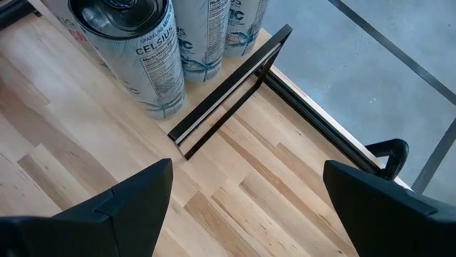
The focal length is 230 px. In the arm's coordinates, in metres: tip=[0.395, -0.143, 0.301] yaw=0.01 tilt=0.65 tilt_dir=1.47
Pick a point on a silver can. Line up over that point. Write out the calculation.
Silver can: pixel (247, 10)
Going straight down, the gripper lands at: (225, 188)
Error right in the picture ≈ 0.009 m
Error up in the picture ≈ 0.155 m
Picture right, in the arm's axes = (cos(yaw), sin(yaw)) = (cos(0.01), sin(0.01)) = (1.000, 0.010)
Picture up, in the arm's axes = (-sin(yaw), cos(yaw)) = (-0.010, 1.000)
Move = error right · picture right + error up · picture up = 0.009 · (1.000, 0.010) + 0.155 · (-0.010, 1.000) = (0.007, 0.155) m
Goal = tip + move = (0.395, -0.143) + (0.007, 0.155) = (0.402, 0.012) m
Distance to move = √(0.007² + 0.155²) = 0.155 m
Lined up to begin with (within 0.02 m)? 0.155 ≥ 0.02, so no
